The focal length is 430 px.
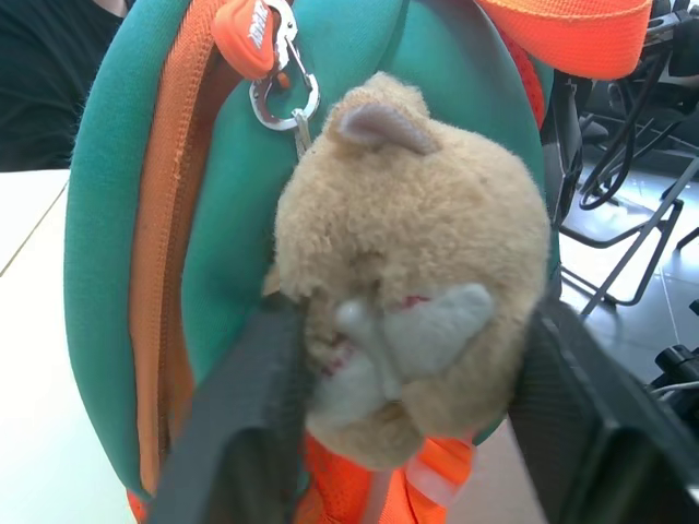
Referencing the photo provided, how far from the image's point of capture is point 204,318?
0.306ft

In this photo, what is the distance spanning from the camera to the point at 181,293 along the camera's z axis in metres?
0.094

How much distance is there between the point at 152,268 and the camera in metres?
0.092

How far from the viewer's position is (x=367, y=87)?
9.5 cm

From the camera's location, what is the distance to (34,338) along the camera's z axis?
0.322 meters

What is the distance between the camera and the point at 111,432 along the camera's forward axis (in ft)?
0.351

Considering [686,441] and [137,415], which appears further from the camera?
[137,415]

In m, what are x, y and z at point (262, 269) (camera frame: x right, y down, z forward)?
(-0.019, 0.001, 0.093)

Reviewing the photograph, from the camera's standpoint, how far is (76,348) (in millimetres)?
98

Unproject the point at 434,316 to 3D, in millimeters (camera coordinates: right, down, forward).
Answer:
(15, 9, 76)

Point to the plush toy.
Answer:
[414,239]

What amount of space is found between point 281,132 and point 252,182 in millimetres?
12

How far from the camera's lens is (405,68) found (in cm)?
10.7

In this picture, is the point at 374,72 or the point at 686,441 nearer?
the point at 686,441

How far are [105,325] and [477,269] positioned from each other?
8.1 cm

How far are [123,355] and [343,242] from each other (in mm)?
61
